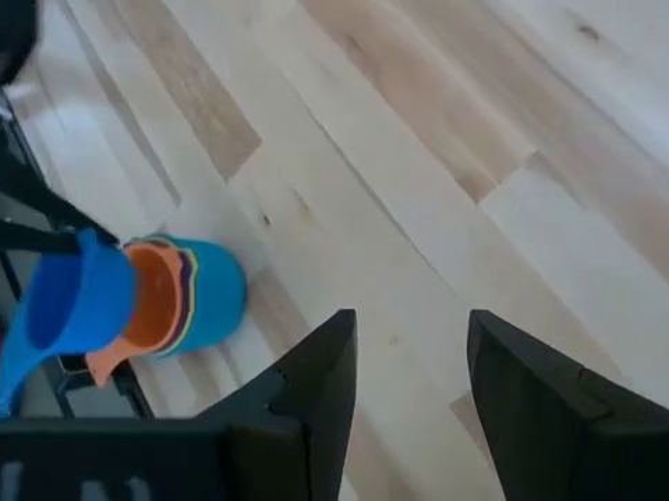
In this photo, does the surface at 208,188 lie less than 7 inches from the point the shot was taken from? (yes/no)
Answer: No
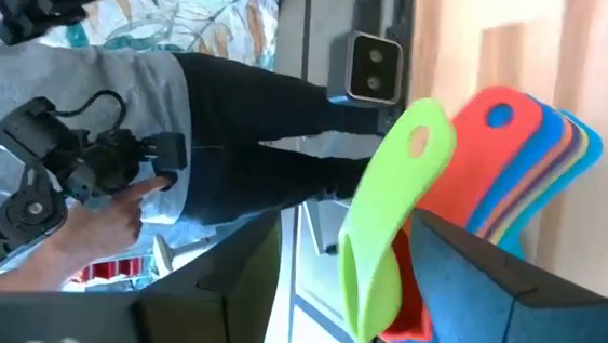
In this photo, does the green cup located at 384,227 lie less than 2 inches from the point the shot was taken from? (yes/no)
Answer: No
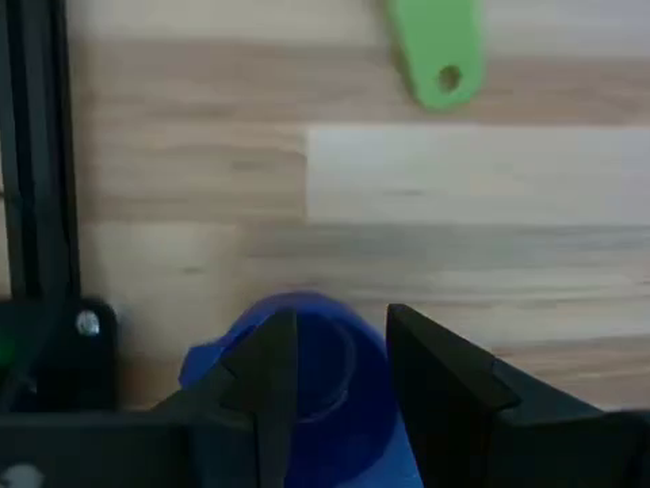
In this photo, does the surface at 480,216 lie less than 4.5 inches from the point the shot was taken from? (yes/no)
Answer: No
